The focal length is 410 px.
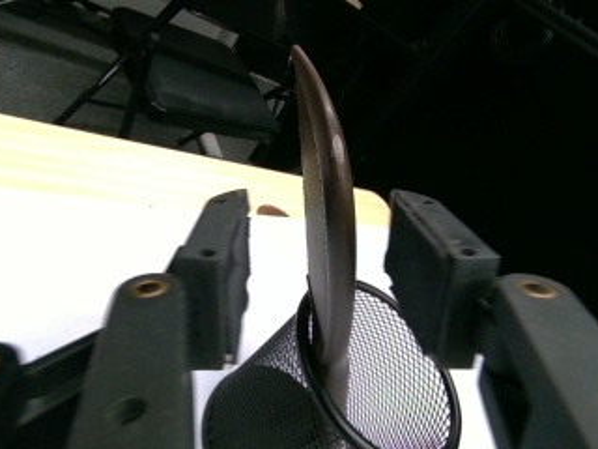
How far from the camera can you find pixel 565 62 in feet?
3.299

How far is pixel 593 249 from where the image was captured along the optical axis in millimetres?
942

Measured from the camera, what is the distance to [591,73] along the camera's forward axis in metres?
0.963

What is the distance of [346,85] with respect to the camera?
1.275m

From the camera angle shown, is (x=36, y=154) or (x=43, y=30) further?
(x=43, y=30)

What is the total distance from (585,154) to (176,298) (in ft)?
3.773

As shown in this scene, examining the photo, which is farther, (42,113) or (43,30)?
(43,30)

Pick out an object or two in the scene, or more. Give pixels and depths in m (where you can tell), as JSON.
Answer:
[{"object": "cup", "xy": [393, 384], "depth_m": 0.213}, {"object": "comb", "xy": [327, 204]}]

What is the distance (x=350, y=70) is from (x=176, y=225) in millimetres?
1078

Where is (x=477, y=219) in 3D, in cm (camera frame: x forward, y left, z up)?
(114.8, -50.2, 1.3)

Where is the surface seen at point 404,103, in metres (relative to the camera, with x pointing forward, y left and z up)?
(1.289, -0.334, 0.382)

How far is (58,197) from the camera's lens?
25.8 cm

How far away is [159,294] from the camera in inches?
2.80

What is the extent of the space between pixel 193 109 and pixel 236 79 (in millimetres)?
246

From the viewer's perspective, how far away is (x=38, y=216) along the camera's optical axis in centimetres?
24.0

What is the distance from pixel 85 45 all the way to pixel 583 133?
1.701 metres

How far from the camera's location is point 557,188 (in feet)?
3.297
